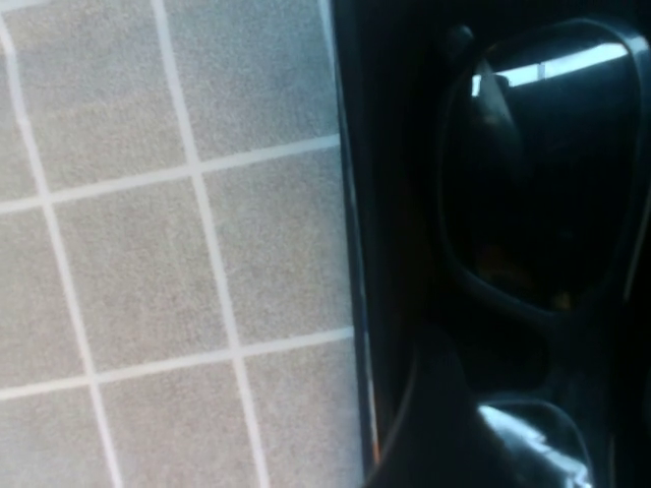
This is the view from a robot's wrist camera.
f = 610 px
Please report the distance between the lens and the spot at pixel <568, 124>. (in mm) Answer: 140 mm
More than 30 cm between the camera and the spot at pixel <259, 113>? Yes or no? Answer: No
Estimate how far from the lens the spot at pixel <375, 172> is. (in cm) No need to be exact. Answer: 14 cm
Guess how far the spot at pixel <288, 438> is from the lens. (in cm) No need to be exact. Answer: 16 cm
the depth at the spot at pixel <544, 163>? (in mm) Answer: 141 mm
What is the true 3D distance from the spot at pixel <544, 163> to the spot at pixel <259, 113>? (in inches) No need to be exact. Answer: 3 in
